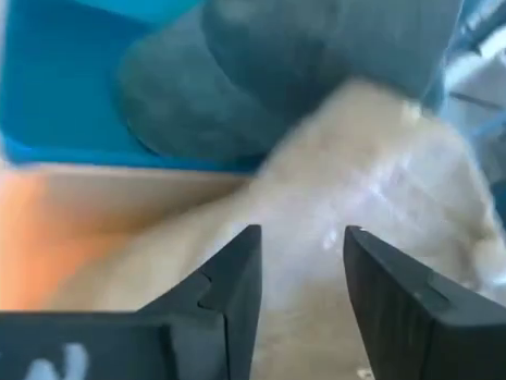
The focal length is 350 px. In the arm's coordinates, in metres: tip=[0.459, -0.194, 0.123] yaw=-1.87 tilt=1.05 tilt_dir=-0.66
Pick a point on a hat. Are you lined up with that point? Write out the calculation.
Hat: at (226, 76)
Going straight down, the gripper lands at: (168, 328)
Offset right in the image ≈ -0.012 m, after correcting for the viewing angle (in raw pixels, the point is right of the landing spot)
Offset up in the image ≈ 0.121 m
Image right, in the arm's axes = (cos(yaw), sin(yaw)) = (cos(-1.87), sin(-1.87)) = (-0.295, -0.956)
Image up, in the arm's axes = (-sin(yaw), cos(yaw)) = (0.956, -0.295)
Move = offset right × image right + offset up × image up = -0.012 × (-0.295, -0.956) + 0.121 × (0.956, -0.295) = (0.119, -0.024) m
Goal = tip + move = (0.459, -0.194) + (0.119, -0.024) = (0.578, -0.218) m
Distance to move = √(0.119² + (-0.024)²) = 0.121 m
Lined up (within 0.02 m)? 0.121 ≥ 0.02, so no
